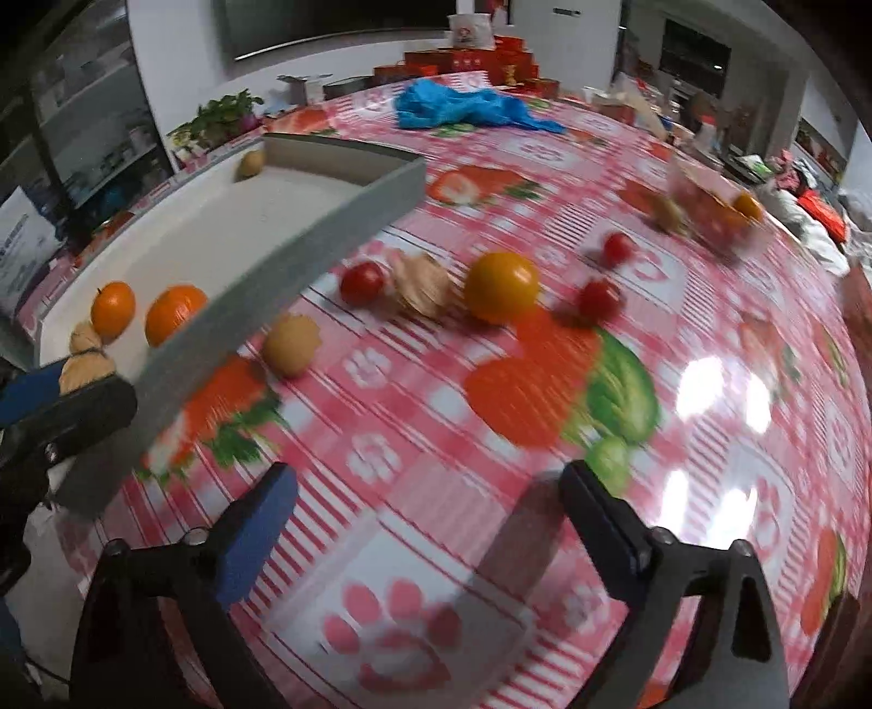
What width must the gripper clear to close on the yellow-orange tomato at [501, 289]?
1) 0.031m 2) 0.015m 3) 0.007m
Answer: 1
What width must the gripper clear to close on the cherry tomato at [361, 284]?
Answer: 0.023m
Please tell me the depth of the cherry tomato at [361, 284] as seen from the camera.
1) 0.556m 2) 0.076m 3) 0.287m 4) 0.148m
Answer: 4
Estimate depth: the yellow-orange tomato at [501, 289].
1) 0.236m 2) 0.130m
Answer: 2
